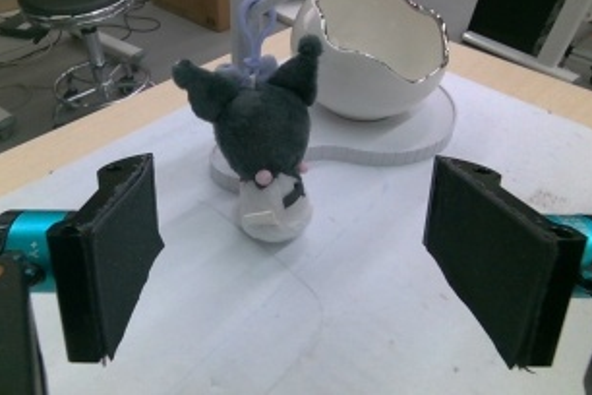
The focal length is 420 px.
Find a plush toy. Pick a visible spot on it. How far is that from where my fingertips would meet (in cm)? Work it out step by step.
Where the fingertips would meet: at (287, 190), depth ≈ 11.4 cm
Plush toy: at (252, 107), depth ≈ 24.8 cm
Forward = object depth - fingertip depth = 24.8 - 11.4 = 13.4 cm
Right of the fingertips ≈ -0.9 cm
Down from the fingertips ≈ -4.0 cm
Total distance = √(forward² + right² + down²) = √(13.4² + (-0.9)² + (-4.0)²) = 14.0 cm
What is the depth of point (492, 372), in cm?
22.8
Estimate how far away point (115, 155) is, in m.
0.356
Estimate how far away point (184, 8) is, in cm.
207.4
